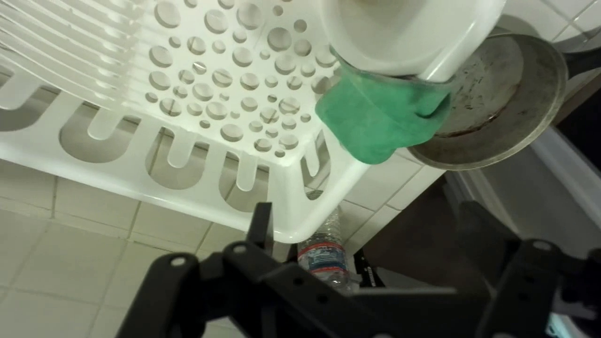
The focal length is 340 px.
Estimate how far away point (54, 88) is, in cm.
37.7
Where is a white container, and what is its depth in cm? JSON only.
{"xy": [403, 37], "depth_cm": 27.8}
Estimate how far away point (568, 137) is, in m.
1.204
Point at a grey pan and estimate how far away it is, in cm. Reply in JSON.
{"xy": [492, 103], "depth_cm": 40.2}
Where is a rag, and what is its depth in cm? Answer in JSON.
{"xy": [375, 117], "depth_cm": 28.1}
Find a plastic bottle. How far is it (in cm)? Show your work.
Pixel: (323, 258)
Opposite edges: (298, 257), (343, 249)
Span in the image = √((343 − 298)² + (257 − 249)²) = 46 px
True span ≈ 5.8 cm
Distance = focal length × true span / span in the image = 340 × 5.8 / 46 = 42.9 cm
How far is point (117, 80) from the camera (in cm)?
37.1
